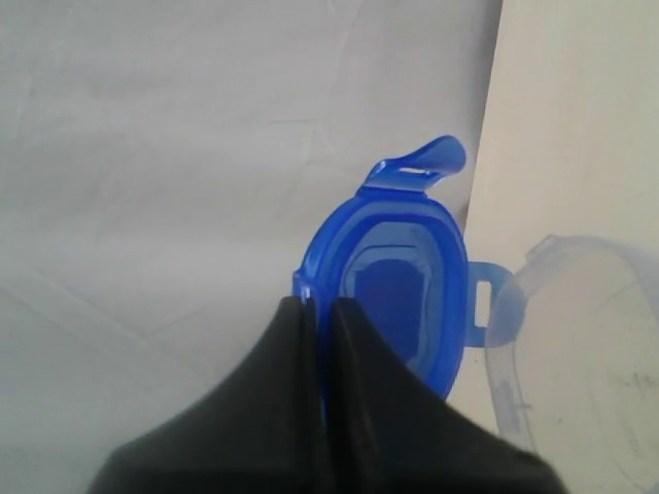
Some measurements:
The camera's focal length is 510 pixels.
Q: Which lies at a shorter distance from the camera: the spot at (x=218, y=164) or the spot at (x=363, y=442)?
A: The spot at (x=363, y=442) sits closer.
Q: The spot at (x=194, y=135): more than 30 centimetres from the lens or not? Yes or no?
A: yes
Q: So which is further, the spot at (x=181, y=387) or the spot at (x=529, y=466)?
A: That would be the spot at (x=181, y=387).
